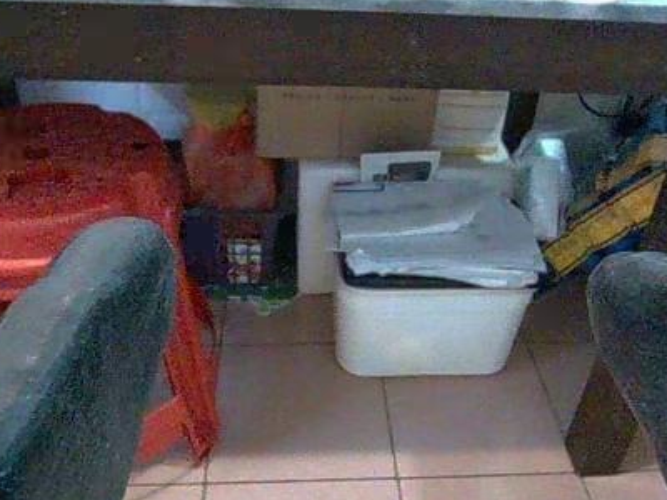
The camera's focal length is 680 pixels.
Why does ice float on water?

Ice floats because it is less dense than liquid water.

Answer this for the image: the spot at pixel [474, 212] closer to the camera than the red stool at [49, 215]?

No.

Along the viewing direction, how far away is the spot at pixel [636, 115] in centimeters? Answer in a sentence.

From the viewpoint of this photo, the spot at pixel [636, 115] is 124.2 cm away.

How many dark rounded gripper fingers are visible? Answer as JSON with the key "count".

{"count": 2}

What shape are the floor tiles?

Square or rectangular

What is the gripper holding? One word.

Nothing

